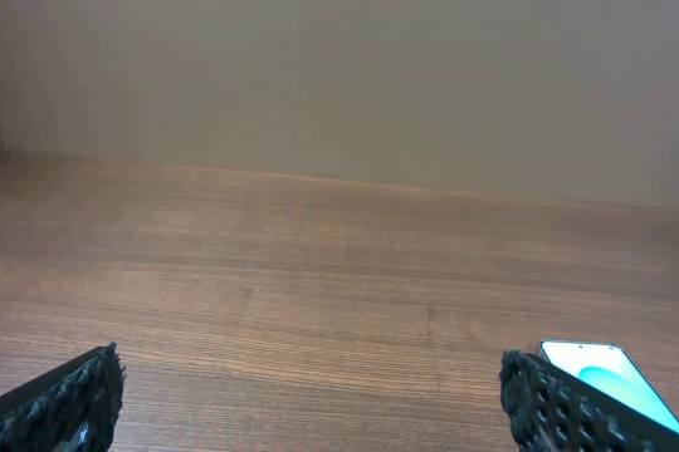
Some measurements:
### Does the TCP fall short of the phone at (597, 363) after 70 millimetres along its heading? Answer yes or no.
yes

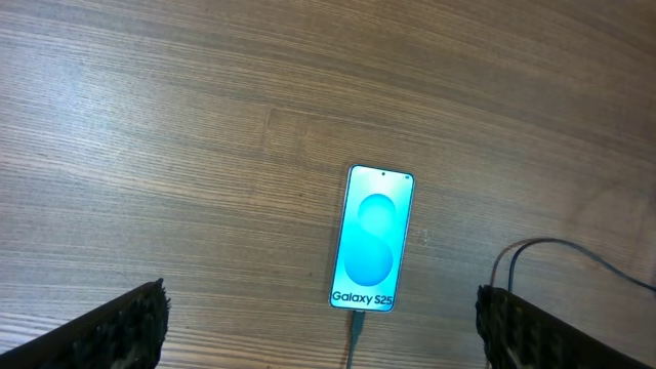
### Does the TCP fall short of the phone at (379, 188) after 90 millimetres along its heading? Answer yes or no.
yes

